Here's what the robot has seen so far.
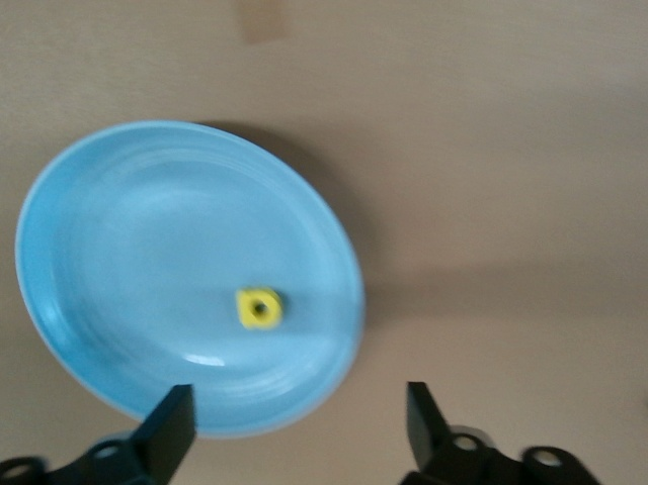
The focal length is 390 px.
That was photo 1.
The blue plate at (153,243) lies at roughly 0.236 m from the camera.
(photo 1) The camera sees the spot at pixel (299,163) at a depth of 0.215 m.
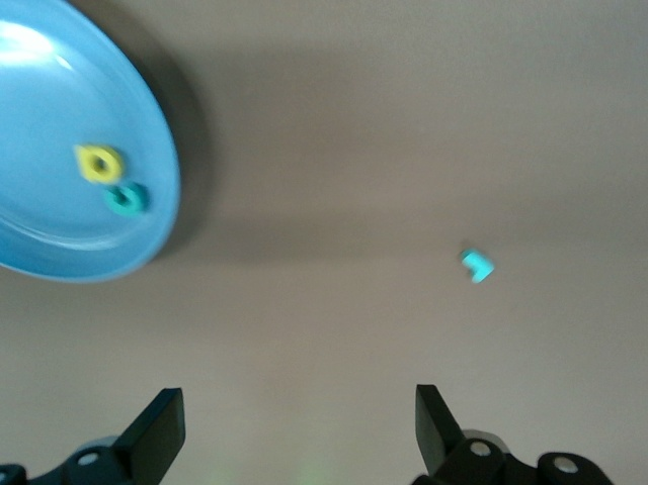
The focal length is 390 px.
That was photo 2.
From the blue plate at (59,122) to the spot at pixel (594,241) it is 0.376 m.
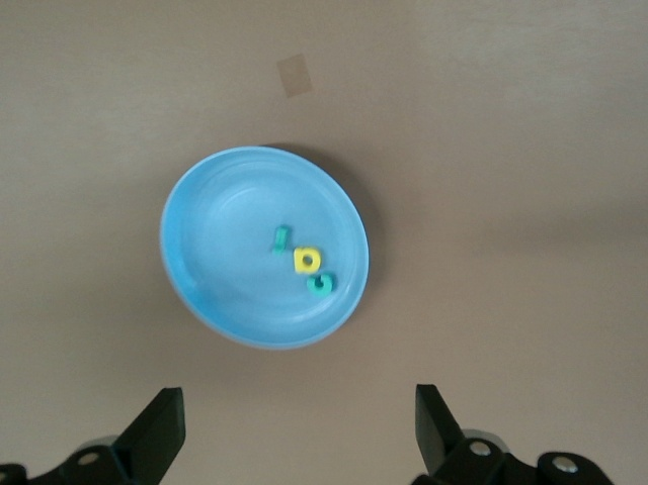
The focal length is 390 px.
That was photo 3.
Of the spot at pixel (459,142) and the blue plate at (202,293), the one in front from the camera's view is the spot at pixel (459,142).
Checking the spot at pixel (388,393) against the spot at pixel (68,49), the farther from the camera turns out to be the spot at pixel (388,393).
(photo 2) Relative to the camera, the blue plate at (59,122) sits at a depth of 0.252 m.
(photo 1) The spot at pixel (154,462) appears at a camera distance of 0.116 m.
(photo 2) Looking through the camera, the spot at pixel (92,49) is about 0.226 m away.
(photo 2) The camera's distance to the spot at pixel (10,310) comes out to 0.344 m.
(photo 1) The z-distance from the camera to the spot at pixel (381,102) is 0.200 m.
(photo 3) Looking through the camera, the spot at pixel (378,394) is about 0.421 m away.
